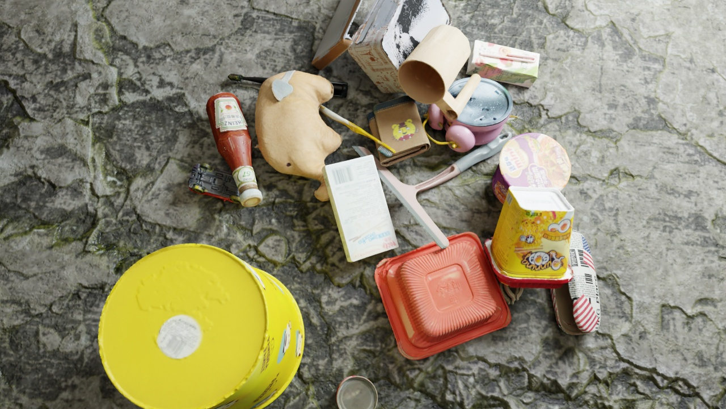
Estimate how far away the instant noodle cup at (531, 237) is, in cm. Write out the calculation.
Edges: (531, 187), (531, 287)
True size: about 14.6 cm
Size in the image = 287 - 187 = 100 px
Focal length: about 520 px
Distance from the camera = focal length * true size / size in the image = 520 * 14.6 / 100 = 75.9 cm
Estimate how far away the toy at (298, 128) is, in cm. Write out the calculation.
Edges: (316, 74), (316, 198)
True size: about 20.5 cm
Size in the image = 198 - 74 = 124 px
Distance from the camera = focal length * true size / size in the image = 520 * 20.5 / 124 = 86.0 cm
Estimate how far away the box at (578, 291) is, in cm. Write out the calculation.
Edges: (572, 230), (587, 333)
True size: about 16.1 cm
Size in the image = sqrt((587 - 572)^2 + (333 - 230)^2) = 104 px
Distance from the camera = focal length * true size / size in the image = 520 * 16.1 / 104 = 80.5 cm
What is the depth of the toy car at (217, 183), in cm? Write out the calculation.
Edges: (188, 178), (238, 192)
True size: about 8.4 cm
Size in the image = sqrt((238 - 188)^2 + (192 - 178)^2) = 52 px
Distance from the camera = focal length * true size / size in the image = 520 * 8.4 / 52 = 84.0 cm
